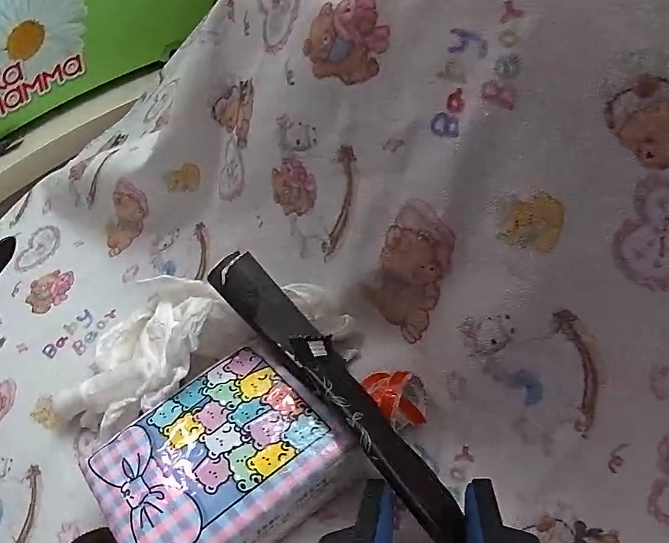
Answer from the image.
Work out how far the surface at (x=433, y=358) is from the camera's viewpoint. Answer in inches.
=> 5.6in
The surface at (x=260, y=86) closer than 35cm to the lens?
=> Yes
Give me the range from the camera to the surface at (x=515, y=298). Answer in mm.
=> 119mm
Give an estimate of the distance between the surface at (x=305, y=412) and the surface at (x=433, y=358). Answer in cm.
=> 4.4cm
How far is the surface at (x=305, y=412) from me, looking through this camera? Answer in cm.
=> 12.7cm
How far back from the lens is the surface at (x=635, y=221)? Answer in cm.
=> 9.2cm
